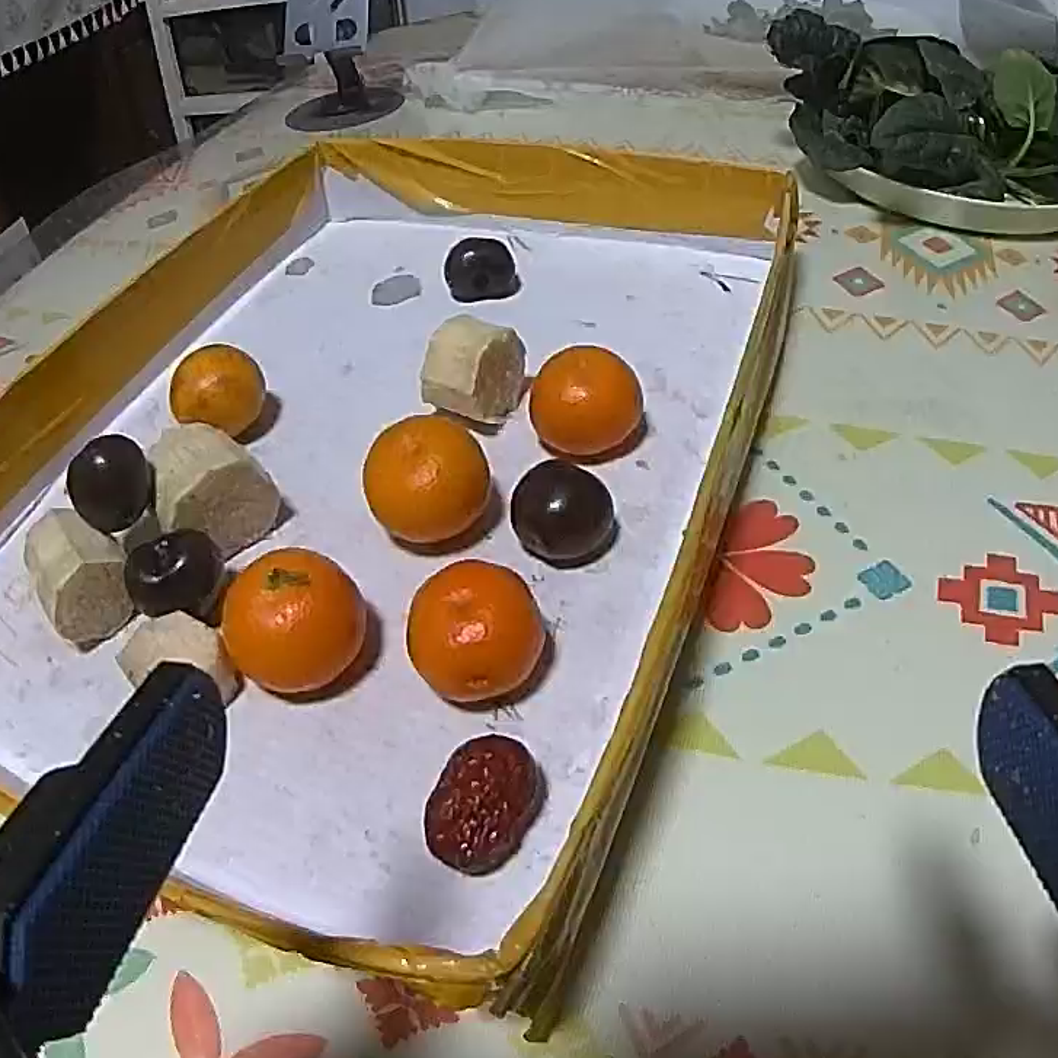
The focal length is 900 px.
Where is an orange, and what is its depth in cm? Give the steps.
Location: (478, 641)
Edges: (447, 567), (499, 698)
Size in the image = sqrt((499 - 447)**2 + (698 - 567)**2) = 141 px
Physical size ~ 3.3 cm
Distance = focal length * physical size / size in the image = 900 * 3.3 / 141 = 21.1 cm
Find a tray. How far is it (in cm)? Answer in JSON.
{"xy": [655, 259], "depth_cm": 37.4}
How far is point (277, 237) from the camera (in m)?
0.39
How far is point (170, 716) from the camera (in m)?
0.09
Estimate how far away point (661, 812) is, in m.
0.19
